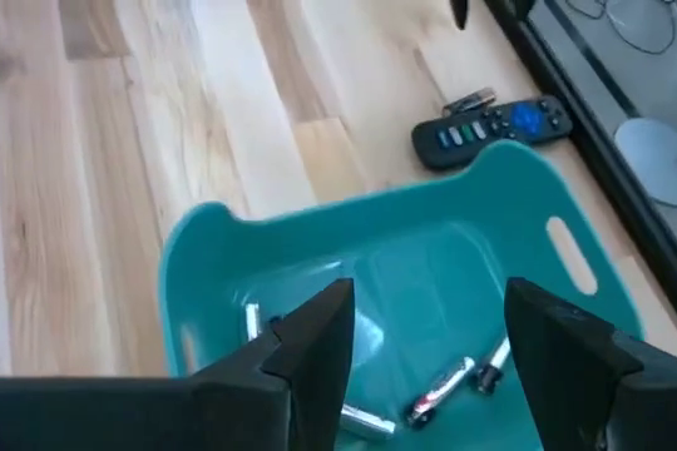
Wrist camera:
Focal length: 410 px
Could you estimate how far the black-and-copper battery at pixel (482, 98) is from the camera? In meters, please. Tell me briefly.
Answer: Close to 0.335 metres.
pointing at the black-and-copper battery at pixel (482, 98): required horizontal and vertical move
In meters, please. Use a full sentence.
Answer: The offset is 0.065 metres to the right and 0.039 metres up.
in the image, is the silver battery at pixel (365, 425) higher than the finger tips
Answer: No.
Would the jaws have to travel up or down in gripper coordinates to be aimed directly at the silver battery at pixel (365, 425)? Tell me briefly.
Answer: Move down.
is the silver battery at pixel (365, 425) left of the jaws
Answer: Yes
